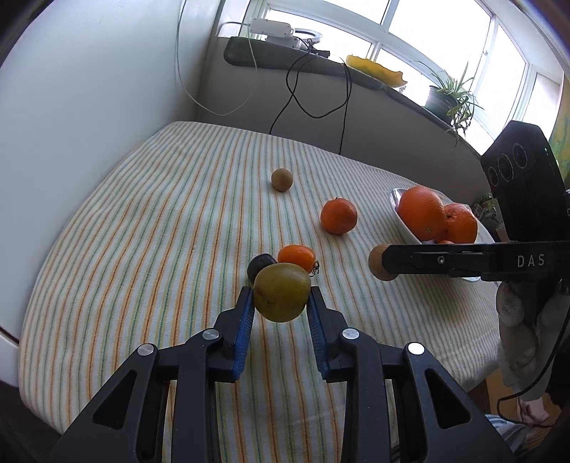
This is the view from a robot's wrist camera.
Ignore everything else; how wide is the green fruit? -> 2.8 cm
the depth at the green fruit? -> 10.1 cm
Tell me the distance from the viewpoint to the sill. -> 40.5 cm
How far is the green fruit at (281, 291) from the sill at (320, 64)? -> 54.8 cm
